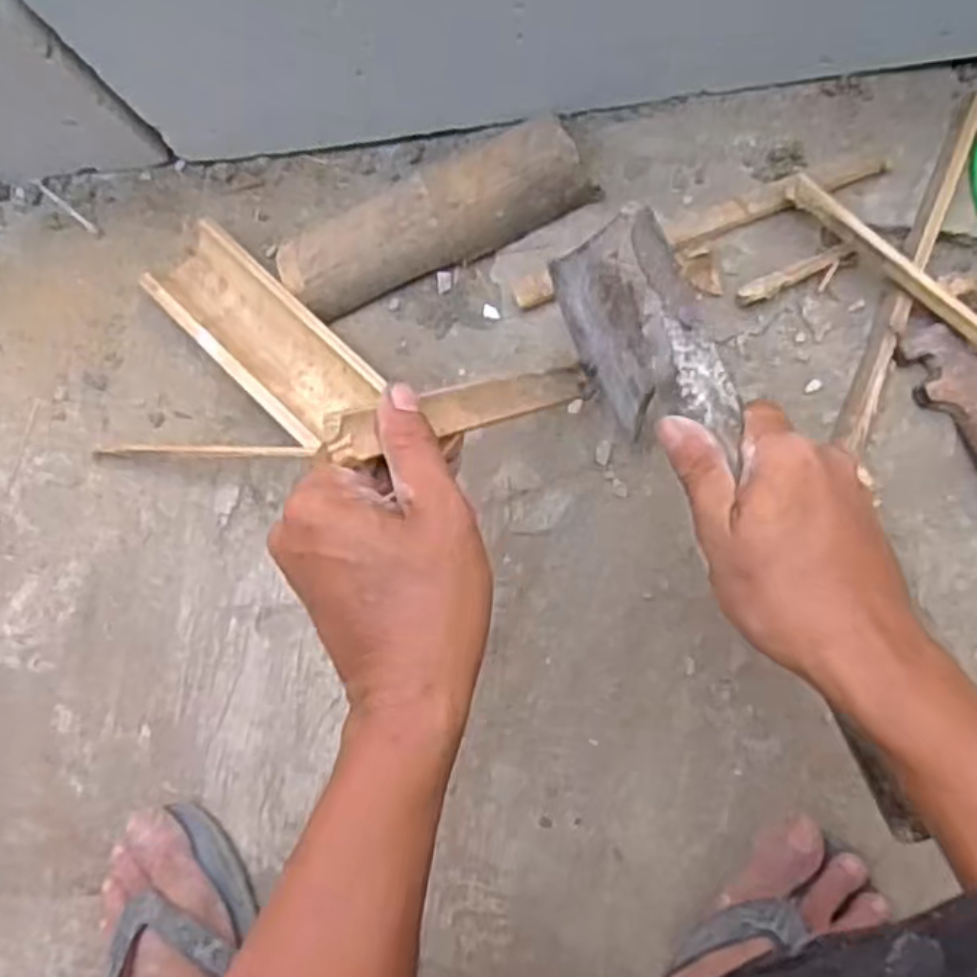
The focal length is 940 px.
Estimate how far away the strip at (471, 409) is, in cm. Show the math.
Endpoints: (321, 449), (584, 371)
Actual size ~ 13.2 cm
Size in the image = sqrt((584 - 321)**2 + (449 - 371)**2) = 274 px
Distance = focal length * actual size / size in the image = 940 * 13.2 / 274 = 45.3 cm
